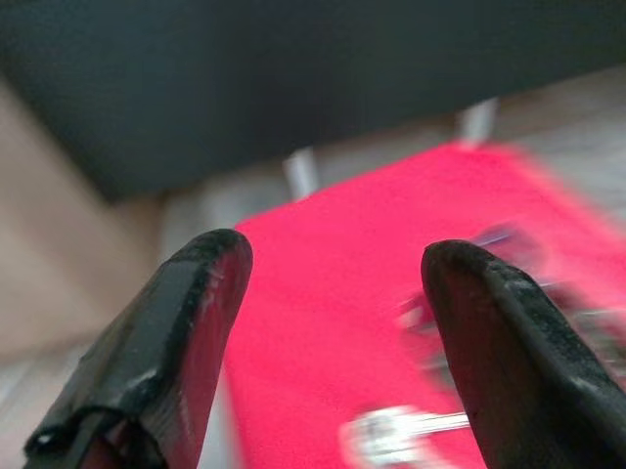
As far as I can tell, the spot at (446, 149) is 30.5 cm from the camera.
As far as I can tell, the spot at (309, 305) is 23.2 cm from the camera.
As far as I can tell, the spot at (449, 179) is 28.4 cm from the camera.
As far as I can tell, the spot at (305, 411) is 19.3 cm from the camera.
As far as I can tell, the spot at (524, 223) is 24.8 cm from the camera.
